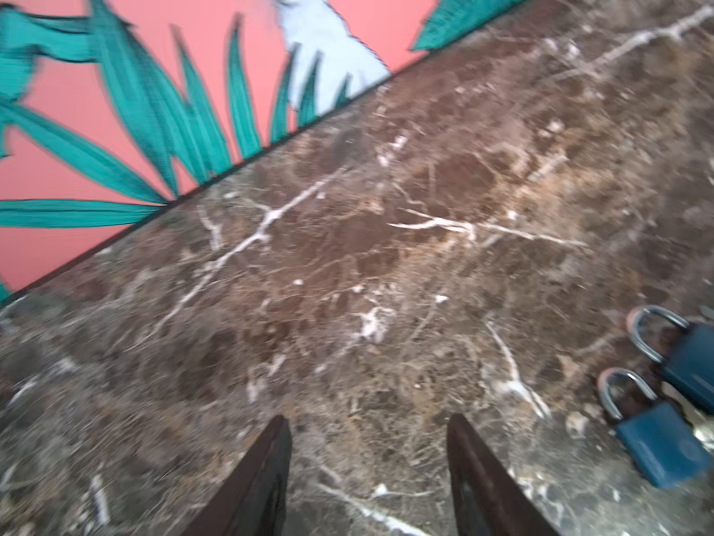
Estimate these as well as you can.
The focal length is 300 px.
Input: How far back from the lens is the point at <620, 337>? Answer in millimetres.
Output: 220 millimetres.
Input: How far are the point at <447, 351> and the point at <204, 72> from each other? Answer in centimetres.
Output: 35.6 centimetres or so.
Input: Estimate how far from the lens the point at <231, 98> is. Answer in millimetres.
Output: Around 348 millimetres.
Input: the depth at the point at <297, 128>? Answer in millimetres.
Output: Estimated at 403 millimetres.
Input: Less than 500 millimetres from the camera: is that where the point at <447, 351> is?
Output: Yes
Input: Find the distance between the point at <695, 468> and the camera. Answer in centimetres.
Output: It's 17.7 centimetres away.
